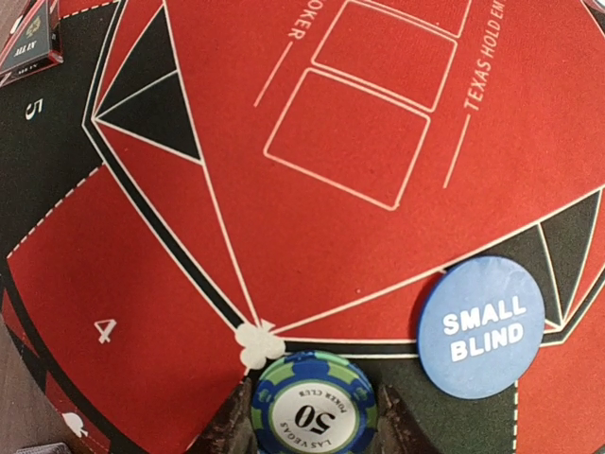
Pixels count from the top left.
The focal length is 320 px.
How far off is the spot at pixel 464,92 from whoever took this picture?

The spot at pixel 464,92 sits about 9.6 cm away.

Estimate, in the real 3D scene, the distance from the spot at pixel 286,318 to the spot at pixel 260,412.

approx 3.1 cm

Could you check which is nearer to the camera, the spot at pixel 85,309 or the spot at pixel 260,412?

The nearer one is the spot at pixel 260,412.

